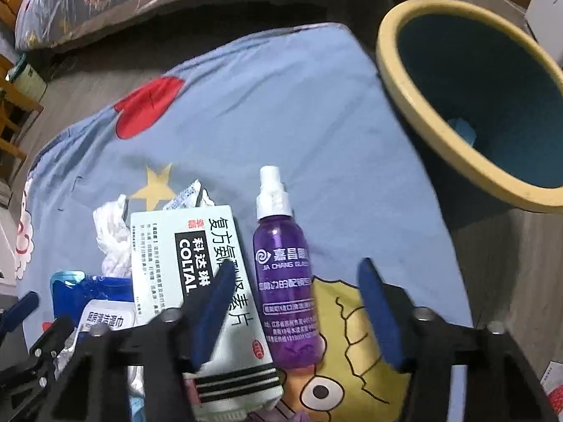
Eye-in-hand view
Imagine wiping the image blank with a sideways stroke beginning at the right border. Does the bin at column 453, row 62 vanish ahead of the centre point?
Answer:
yes
Suppose a half-photo thumbnail must include the part of the bin at column 453, row 62. Which half, right or left, should it show?
Answer:
right
